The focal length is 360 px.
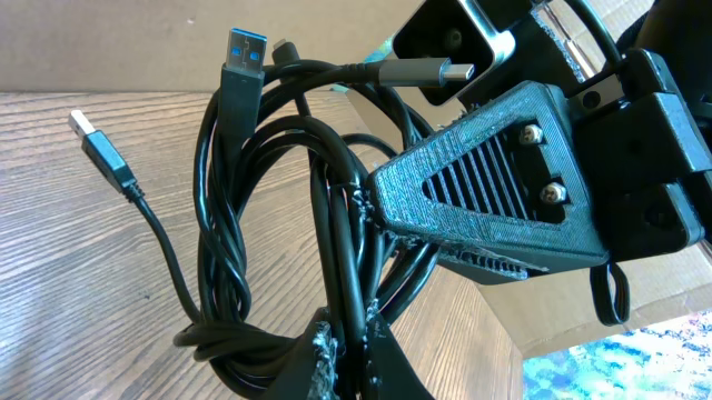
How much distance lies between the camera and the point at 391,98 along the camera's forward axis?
129mm

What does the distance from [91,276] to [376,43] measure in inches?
23.93

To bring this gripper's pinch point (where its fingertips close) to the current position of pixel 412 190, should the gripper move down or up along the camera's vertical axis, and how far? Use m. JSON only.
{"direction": "up", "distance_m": 0.036}

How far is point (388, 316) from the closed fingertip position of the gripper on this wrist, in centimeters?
1.1

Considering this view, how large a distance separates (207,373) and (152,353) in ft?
0.17

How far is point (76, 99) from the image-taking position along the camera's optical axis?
0.36 m

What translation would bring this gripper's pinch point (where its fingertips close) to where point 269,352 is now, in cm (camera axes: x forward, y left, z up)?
(2.0, 2.7, -1.5)

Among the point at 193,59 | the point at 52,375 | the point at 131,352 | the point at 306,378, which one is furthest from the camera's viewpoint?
the point at 193,59

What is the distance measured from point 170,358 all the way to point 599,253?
12.78 inches

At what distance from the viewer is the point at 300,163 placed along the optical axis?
59.9 cm

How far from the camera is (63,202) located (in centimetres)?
30.4

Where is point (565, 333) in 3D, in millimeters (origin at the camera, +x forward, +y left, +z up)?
(843, -491, -314)

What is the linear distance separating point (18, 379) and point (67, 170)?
0.17 metres

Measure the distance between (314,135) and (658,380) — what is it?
104.8cm

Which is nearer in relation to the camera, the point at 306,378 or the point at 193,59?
the point at 306,378

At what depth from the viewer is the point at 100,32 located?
0.33 meters

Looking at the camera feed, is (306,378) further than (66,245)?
No

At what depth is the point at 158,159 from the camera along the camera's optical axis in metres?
0.40

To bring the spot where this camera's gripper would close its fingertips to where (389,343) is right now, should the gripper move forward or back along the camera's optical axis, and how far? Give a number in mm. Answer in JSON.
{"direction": "back", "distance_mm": 23}

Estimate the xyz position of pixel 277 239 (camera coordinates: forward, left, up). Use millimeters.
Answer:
(471, 103, -51)

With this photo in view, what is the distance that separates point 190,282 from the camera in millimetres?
352

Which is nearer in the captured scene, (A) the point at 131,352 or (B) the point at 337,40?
(A) the point at 131,352

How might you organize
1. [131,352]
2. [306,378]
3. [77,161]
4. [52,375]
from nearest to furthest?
[306,378], [52,375], [131,352], [77,161]

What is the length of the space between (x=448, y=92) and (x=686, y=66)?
97 mm

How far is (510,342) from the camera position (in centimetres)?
87.7

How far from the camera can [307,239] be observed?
514 millimetres

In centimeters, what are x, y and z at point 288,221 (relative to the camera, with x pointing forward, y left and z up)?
(50.5, 9.5, -2.9)
